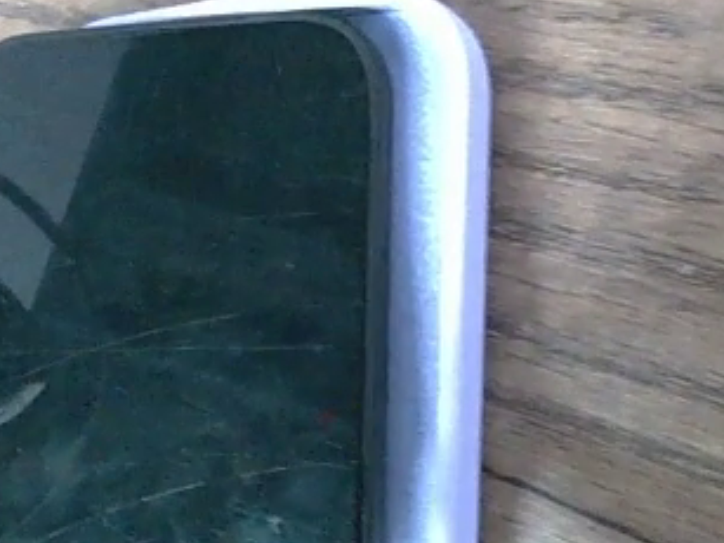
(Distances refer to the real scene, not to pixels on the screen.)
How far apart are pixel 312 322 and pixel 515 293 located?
0.096 feet

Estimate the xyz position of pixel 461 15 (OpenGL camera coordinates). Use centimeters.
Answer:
(1.4, 3.7, -13.4)

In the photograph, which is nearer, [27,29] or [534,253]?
[534,253]

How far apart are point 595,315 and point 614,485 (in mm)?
23

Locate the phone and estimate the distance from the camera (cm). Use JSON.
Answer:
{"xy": [163, 428], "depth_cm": 13.2}

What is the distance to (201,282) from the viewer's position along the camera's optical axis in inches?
5.13

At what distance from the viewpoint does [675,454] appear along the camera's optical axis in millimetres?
119

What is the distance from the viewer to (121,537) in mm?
134

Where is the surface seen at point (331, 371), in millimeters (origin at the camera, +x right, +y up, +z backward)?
(-4, -13, -121)

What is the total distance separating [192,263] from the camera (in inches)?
5.16

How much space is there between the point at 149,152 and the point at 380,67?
0.04 metres

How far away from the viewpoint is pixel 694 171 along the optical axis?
0.12m

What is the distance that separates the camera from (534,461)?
0.418 feet

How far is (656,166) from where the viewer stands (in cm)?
12.1

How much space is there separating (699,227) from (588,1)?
3.4 cm

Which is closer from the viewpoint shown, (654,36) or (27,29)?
(654,36)

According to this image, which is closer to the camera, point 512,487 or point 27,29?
point 512,487

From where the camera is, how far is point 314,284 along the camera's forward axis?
12.2 cm
